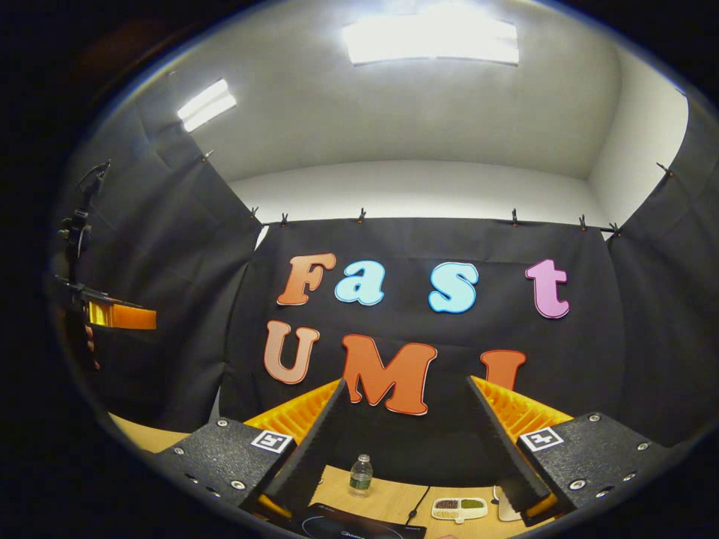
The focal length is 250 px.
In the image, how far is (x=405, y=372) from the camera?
72.6cm

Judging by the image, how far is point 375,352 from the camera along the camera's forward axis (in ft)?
2.606

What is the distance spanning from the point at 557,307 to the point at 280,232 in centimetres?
131.3

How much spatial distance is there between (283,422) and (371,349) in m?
0.760

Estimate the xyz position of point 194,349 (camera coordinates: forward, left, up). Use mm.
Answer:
(815, 723, -350)

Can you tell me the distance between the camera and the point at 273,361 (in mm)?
915

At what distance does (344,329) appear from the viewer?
883 mm

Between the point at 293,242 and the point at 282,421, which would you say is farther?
the point at 293,242

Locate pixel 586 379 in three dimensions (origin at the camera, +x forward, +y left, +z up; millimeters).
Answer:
(469, -741, -404)

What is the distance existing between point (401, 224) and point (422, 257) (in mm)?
210

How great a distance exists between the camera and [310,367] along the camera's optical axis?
85.2cm

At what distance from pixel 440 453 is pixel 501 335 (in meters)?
0.504

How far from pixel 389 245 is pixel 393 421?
0.751 metres

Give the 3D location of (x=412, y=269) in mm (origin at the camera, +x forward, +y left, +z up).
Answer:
(906, -197, 1)

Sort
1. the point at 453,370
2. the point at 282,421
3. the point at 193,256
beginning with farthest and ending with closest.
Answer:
the point at 193,256
the point at 453,370
the point at 282,421

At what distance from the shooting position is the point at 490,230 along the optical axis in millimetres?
880

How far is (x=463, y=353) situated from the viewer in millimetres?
691

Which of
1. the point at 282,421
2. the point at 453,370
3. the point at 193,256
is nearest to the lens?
the point at 282,421

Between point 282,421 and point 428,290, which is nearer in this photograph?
point 282,421

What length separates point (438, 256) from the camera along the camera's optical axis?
89.7 centimetres

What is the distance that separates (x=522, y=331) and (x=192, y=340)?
4.161ft

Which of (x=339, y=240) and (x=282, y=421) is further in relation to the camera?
(x=339, y=240)

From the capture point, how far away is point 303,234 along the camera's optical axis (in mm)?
1204
